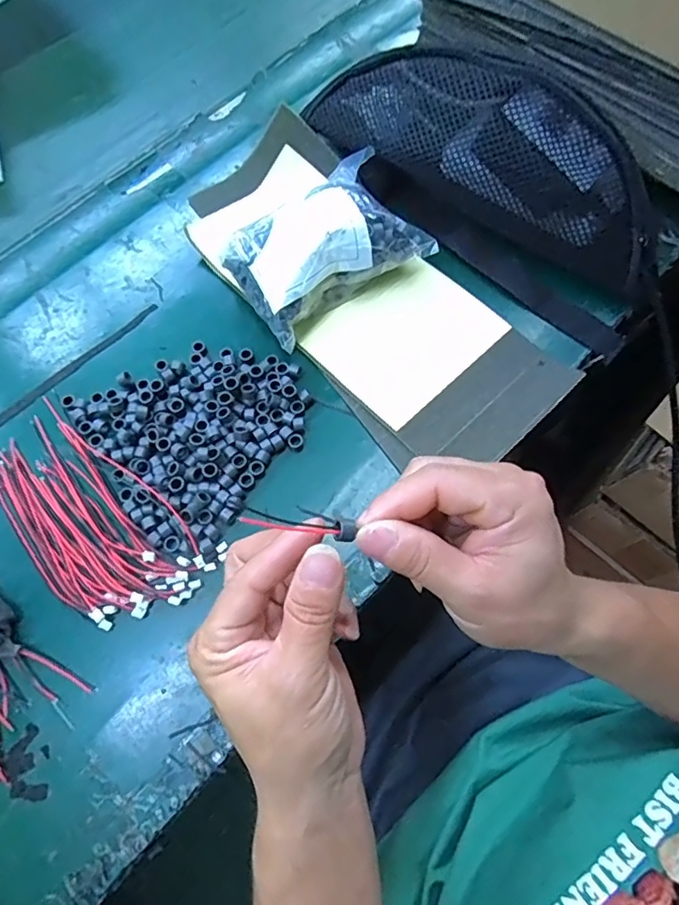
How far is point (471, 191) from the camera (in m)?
0.360
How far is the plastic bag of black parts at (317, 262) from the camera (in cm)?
40.5
